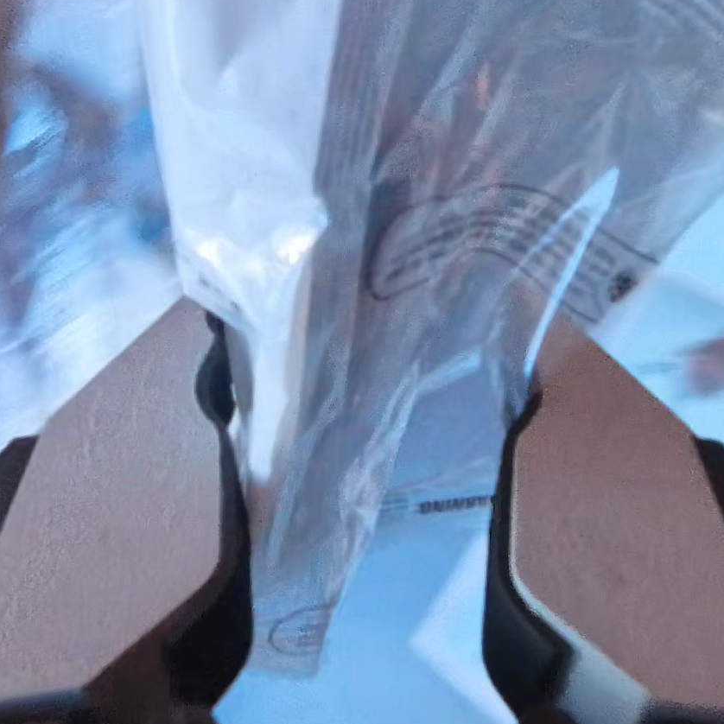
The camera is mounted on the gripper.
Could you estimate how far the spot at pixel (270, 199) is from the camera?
3.1 in, roughly.

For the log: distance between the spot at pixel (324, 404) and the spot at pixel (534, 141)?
Around 1.6 in.

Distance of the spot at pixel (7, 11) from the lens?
The camera is 14.7 in from the spot at pixel (7, 11).

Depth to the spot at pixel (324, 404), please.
Somewhere near 3.6 in.

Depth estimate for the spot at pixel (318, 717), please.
About 12.6 in.

